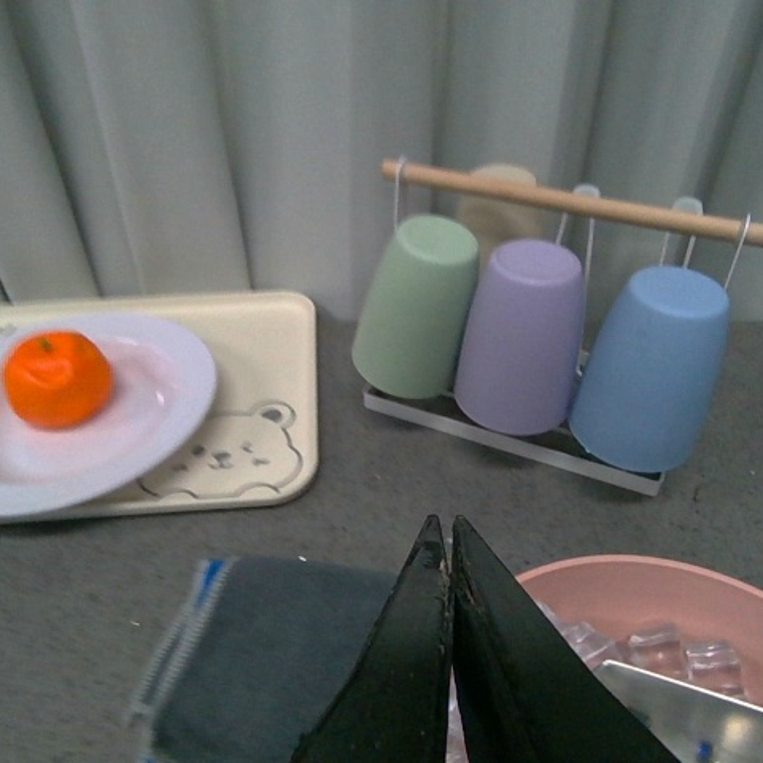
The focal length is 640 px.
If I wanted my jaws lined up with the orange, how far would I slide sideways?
The side offset from the fingertips to the orange works out to 23 centimetres left.
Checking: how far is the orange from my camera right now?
The image puts the orange at a depth of 44 centimetres.
